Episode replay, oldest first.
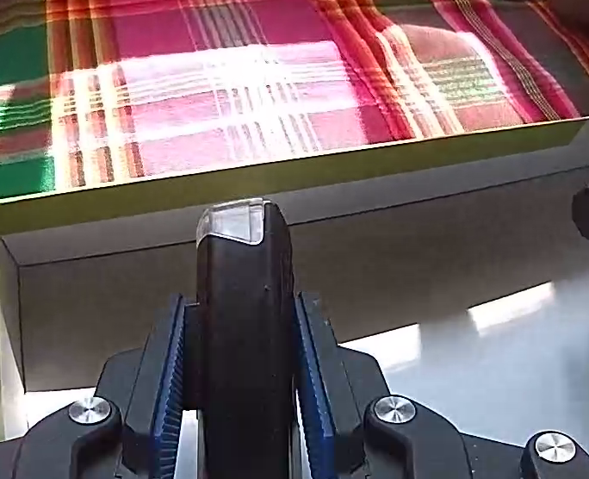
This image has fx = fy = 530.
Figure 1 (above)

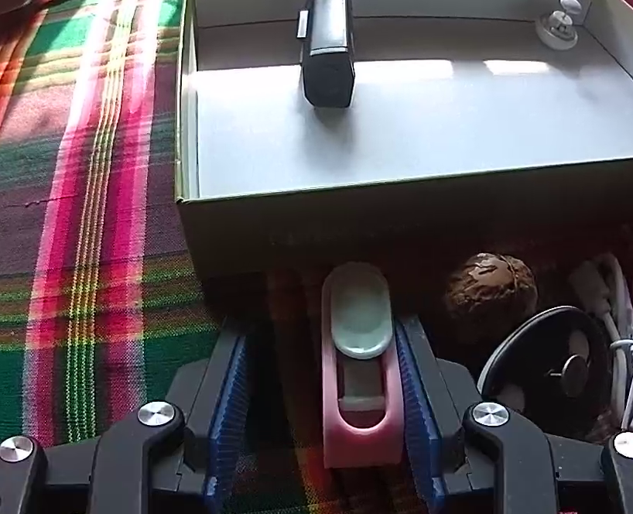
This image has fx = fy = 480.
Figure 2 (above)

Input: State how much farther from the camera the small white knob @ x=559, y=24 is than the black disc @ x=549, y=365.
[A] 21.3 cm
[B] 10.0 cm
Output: B
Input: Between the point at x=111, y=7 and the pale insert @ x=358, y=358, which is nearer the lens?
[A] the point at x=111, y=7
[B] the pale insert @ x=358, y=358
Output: B
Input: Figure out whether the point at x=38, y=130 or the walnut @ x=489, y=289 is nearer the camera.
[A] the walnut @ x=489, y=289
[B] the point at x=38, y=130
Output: A
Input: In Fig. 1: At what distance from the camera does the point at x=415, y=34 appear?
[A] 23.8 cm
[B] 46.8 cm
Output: A
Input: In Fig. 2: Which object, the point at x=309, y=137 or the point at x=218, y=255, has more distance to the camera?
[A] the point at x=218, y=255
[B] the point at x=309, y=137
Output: B
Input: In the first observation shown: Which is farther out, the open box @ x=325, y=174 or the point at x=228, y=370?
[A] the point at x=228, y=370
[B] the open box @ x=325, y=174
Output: B
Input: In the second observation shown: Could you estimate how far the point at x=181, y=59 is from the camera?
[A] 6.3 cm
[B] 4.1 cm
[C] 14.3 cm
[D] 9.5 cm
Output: C
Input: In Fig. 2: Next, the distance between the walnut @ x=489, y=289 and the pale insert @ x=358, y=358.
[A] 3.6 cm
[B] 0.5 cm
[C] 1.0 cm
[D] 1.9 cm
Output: A
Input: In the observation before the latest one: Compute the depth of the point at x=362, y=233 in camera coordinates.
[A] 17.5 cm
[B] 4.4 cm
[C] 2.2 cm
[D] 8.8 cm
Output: A
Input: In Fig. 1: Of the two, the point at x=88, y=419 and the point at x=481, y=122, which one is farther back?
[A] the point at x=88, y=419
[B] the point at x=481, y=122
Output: B
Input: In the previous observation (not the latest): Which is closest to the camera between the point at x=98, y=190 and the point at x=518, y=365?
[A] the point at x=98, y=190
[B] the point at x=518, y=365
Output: A
